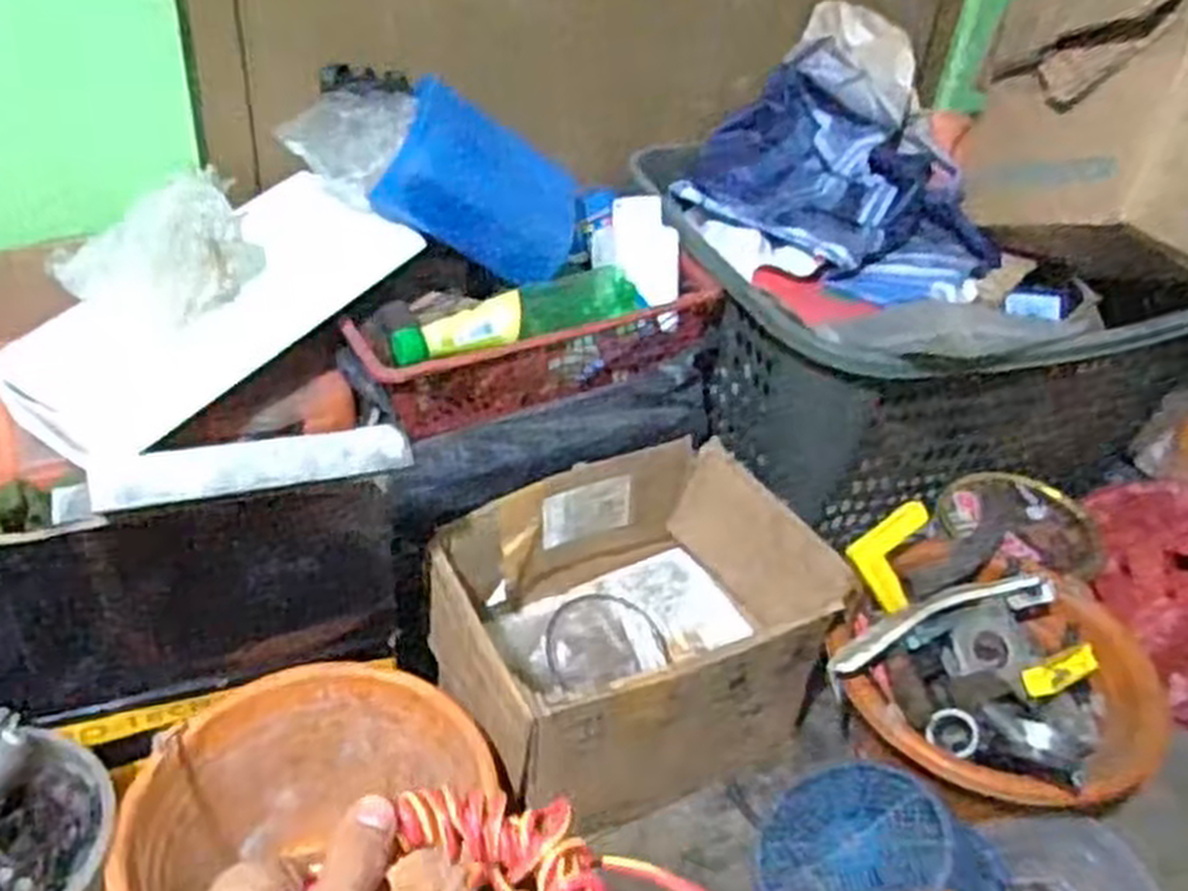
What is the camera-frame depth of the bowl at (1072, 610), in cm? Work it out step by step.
Edge pixels: (897, 564), (1168, 698)
Physical span across the view ≈ 24.4 cm
Span in the image = √((1168 - 897)² + (698 - 564)²) = 302 px
Focal length ≈ 1070 px
Depth = focal length · physical span / span in the image = 1070 · 24.4 / 302 = 86.5 cm
